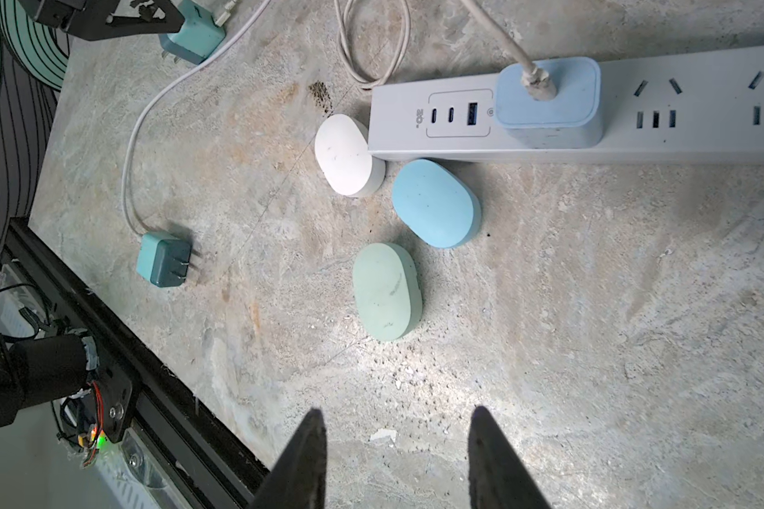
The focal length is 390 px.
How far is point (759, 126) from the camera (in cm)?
16.6
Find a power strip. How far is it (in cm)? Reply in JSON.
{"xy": [724, 116], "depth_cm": 17.2}
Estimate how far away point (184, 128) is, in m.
0.41
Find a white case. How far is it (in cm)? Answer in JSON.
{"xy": [347, 154], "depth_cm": 27.0}
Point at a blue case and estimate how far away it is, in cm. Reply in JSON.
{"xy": [436, 203], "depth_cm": 23.6}
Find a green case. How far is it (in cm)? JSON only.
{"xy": [388, 291], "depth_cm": 24.7}
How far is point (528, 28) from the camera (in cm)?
24.7
